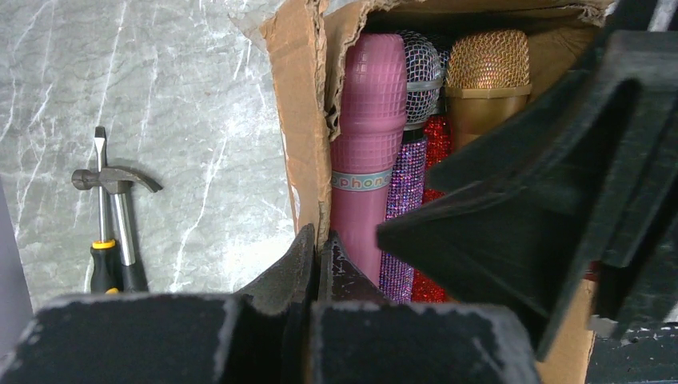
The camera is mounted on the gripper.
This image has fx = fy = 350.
pixel (20, 209) depth: 30.4 cm
which nearer pixel (105, 270) vs pixel (520, 251): Pixel (520, 251)
estimated depth of pixel (600, 273): 11.5 cm
Euclidean distance pixel (563, 123) to pixel (20, 209): 40.5 cm
camera range to pixel (115, 115): 29.0 cm
distance from camera to pixel (563, 123): 7.9 cm
pixel (149, 340) camera distance: 3.1 cm
